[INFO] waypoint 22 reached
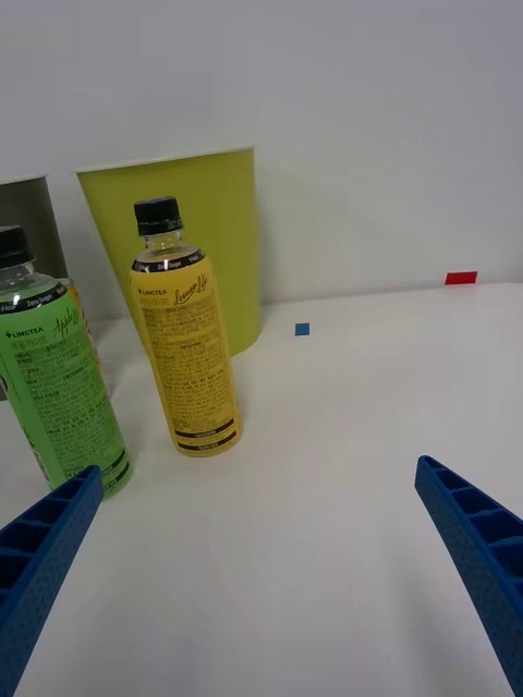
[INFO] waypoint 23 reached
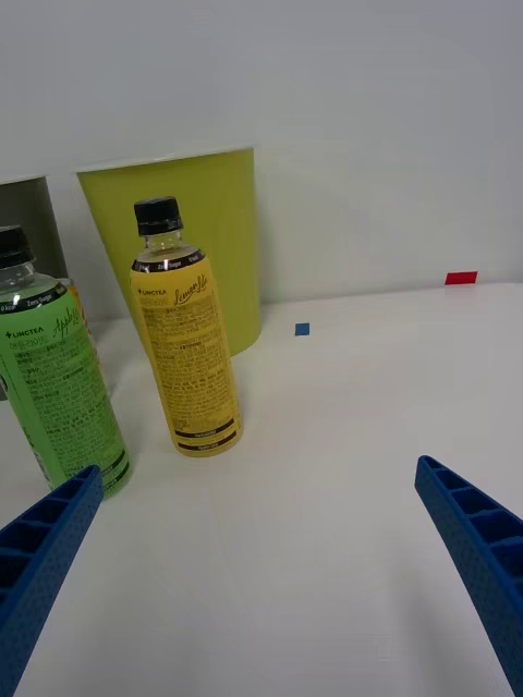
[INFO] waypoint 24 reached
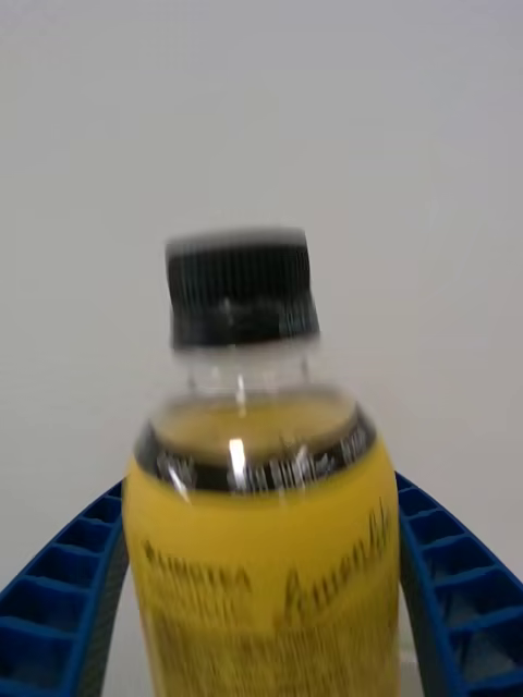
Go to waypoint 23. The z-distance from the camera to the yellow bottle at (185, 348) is 12.4 inches.
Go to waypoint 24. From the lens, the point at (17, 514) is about 10.1 inches away.
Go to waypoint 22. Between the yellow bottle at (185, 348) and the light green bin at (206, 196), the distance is 7.3 inches.
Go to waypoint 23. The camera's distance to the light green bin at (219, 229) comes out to 17.6 inches.
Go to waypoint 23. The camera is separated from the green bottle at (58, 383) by 11.1 inches.
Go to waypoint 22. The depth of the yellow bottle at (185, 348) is 12.4 inches.
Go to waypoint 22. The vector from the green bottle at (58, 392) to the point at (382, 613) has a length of 9.3 inches.
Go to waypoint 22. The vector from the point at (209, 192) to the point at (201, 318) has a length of 6.9 inches.
